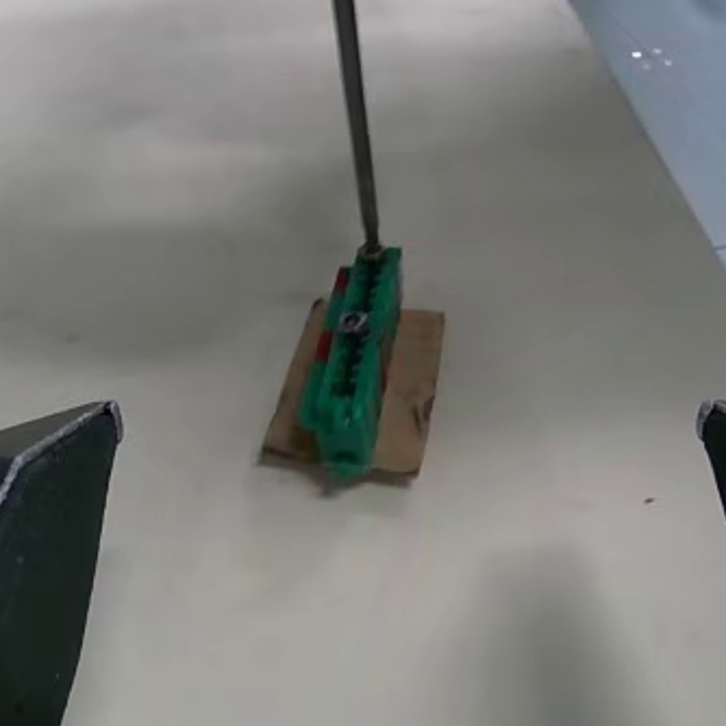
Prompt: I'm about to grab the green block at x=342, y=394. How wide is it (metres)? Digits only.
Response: 0.012

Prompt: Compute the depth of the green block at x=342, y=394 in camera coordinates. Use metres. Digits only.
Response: 0.142

